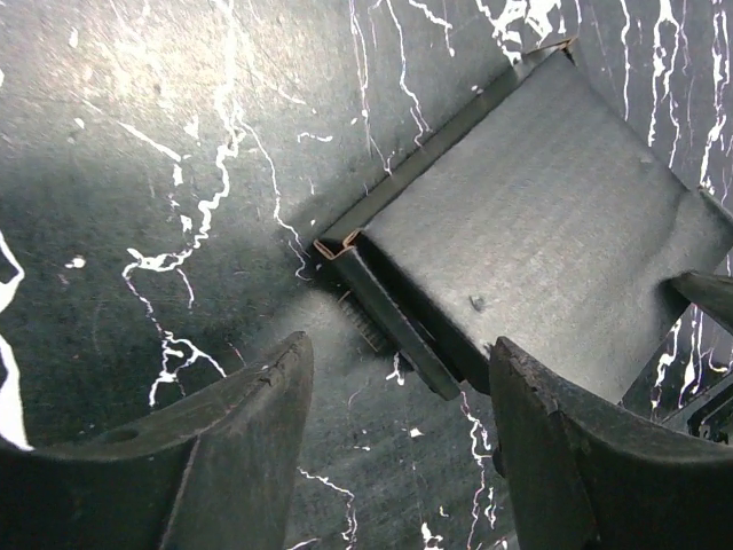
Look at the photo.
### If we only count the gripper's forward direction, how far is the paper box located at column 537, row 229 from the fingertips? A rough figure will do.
About 5 cm.

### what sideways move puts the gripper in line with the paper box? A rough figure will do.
Probably 5 cm right.

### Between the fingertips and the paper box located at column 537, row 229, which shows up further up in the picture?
In the picture, the paper box located at column 537, row 229 appears further up.

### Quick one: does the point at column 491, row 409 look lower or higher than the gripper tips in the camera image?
In the camera image, the point at column 491, row 409 appears lower than the gripper tips.

